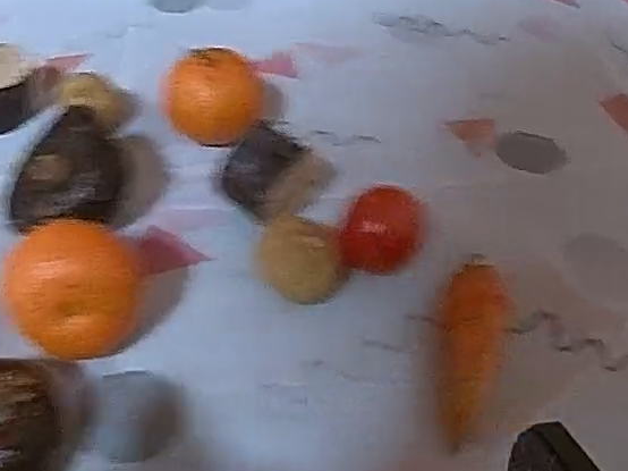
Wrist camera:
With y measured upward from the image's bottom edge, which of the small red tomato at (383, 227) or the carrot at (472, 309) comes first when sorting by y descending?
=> the small red tomato
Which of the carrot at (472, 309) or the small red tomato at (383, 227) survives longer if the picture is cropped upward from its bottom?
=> the small red tomato
